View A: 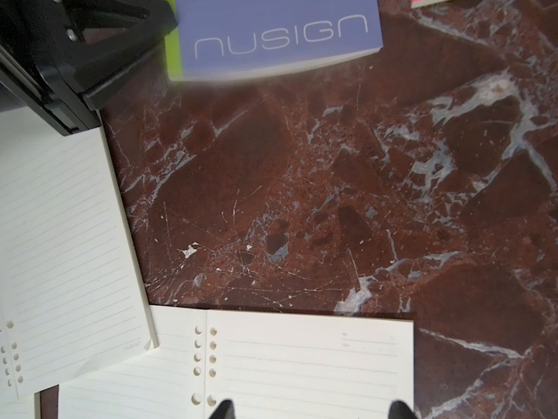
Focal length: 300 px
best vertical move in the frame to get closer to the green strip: up
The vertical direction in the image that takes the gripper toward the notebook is up.
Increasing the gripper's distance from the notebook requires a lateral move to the right.
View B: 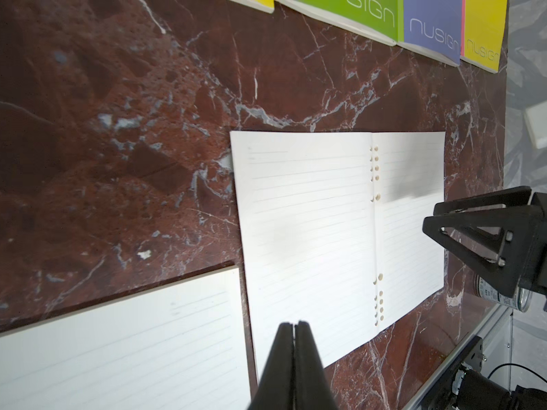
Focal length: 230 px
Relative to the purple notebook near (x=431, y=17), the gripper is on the left.
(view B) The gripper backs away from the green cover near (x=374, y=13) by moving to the left.
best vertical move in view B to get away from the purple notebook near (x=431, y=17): down
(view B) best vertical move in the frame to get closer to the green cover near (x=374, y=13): up
